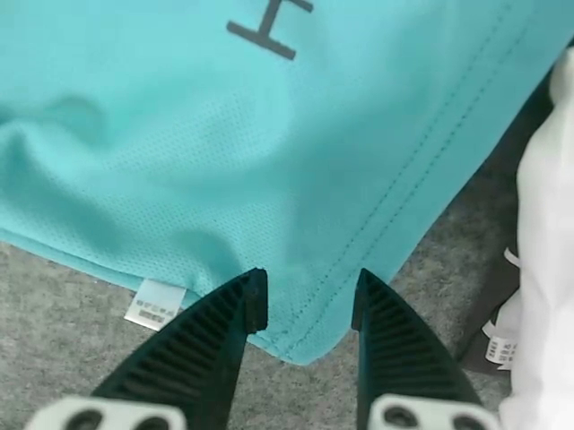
<question>what depth is the spot at (457, 199) at
In centimetres, please. Round it. Return JSON.</question>
<answer>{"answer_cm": 14}</answer>
<question>Less than 30 centimeters between the lens and the spot at (307, 224)? Return JSON.</question>
<answer>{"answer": true}</answer>
<question>What's the camera's distance to the spot at (250, 110)? In centimetres, please. Round it. Return JSON.</question>
<answer>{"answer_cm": 13}</answer>
<question>Camera distance of the spot at (124, 126)? In centimetres, please. Round it. Return JSON.</question>
<answer>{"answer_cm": 13}</answer>
<question>Any idea how far the spot at (369, 56) is from the spot at (377, 324)? In centimetres, please. Round it. Return JSON.</question>
<answer>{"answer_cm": 8}</answer>
<question>Guess how far the spot at (369, 56) is from the lens. In centimetres, please. Round it. Return JSON.</question>
<answer>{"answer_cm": 12}</answer>
